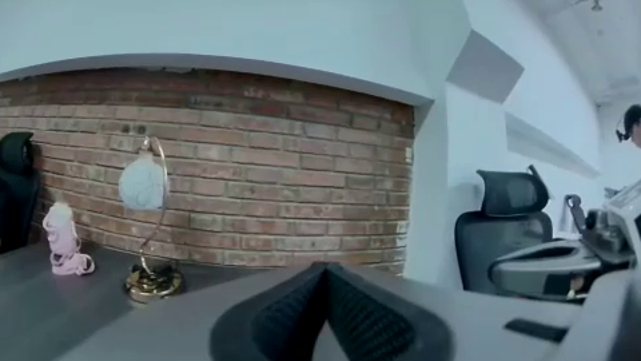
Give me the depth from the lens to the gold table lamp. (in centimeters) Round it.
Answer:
38 cm
